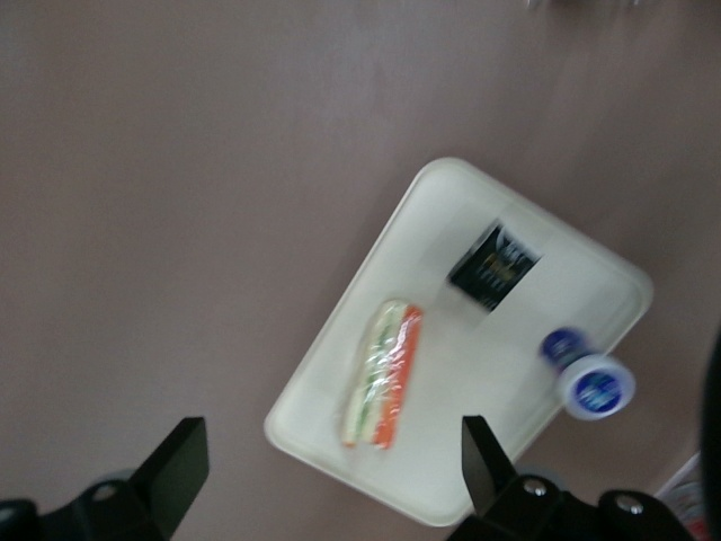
The camera's distance to point (704, 292) comes out to 43 centimeters.
The estimated depth of point (104, 222) from the camera is 45 centimeters.
Point (304, 198) lies at roughly 43 centimeters from the camera.
